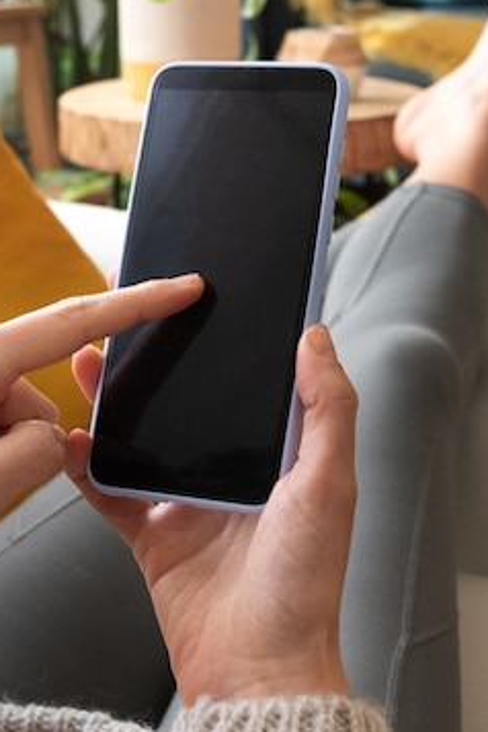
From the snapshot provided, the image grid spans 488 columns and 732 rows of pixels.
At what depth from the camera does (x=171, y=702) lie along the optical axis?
640mm

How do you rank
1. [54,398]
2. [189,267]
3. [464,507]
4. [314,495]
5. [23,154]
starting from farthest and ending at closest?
[23,154], [464,507], [54,398], [189,267], [314,495]

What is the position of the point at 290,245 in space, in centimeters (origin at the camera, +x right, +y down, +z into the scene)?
(2, -5, 52)

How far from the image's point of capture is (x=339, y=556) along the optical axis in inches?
18.0

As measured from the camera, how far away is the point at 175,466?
1.74 feet

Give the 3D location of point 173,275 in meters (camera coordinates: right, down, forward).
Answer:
(-0.03, -0.04, 0.54)

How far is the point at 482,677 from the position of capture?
2.38 ft

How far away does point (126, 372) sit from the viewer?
1.80 ft

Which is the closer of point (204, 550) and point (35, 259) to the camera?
point (204, 550)

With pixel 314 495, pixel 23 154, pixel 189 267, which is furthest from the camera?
pixel 23 154

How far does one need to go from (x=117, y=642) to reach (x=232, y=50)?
1.20m

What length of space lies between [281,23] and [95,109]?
1.17 metres

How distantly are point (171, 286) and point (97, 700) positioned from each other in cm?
21

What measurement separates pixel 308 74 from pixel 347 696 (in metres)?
0.27

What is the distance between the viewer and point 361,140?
162cm

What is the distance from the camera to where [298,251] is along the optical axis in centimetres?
52

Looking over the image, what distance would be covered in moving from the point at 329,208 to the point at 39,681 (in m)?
0.26

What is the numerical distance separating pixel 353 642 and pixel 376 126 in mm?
1153

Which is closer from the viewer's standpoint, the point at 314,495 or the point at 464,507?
the point at 314,495

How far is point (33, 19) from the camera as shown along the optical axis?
275 cm

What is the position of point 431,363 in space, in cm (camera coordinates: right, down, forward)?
(12, 0, 79)

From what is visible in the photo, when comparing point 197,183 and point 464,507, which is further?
point 464,507

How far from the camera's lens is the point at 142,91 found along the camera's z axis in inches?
67.4
